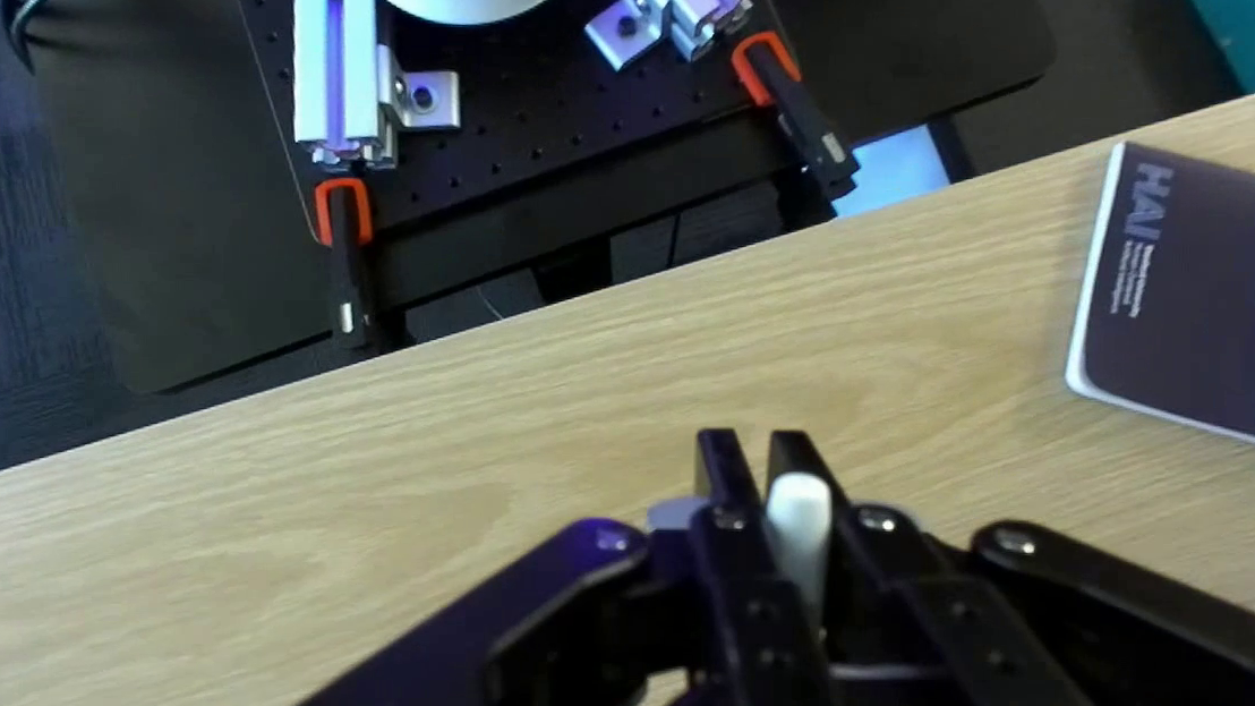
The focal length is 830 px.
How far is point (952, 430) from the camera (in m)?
0.42
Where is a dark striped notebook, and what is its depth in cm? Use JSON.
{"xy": [1202, 348], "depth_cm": 41.2}
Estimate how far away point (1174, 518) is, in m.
0.41
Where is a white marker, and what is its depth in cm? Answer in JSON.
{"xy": [799, 501], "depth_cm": 13.2}
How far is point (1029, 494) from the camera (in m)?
0.42
